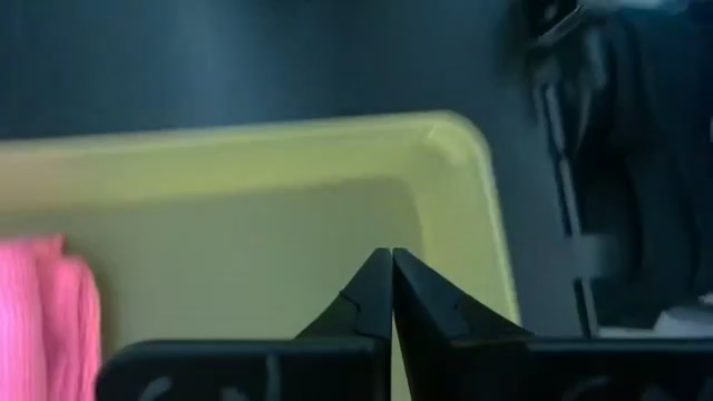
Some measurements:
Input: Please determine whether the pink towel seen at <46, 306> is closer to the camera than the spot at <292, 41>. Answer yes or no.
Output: Yes
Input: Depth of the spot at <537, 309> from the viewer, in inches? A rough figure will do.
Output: Estimated at 8 inches.
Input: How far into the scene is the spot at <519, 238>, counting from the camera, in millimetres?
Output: The depth is 215 millimetres.
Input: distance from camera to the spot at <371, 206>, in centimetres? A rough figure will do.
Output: Roughly 20 centimetres.
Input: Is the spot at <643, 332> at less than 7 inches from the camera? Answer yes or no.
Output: No
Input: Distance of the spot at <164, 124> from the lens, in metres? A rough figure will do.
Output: Its depth is about 0.19 metres.
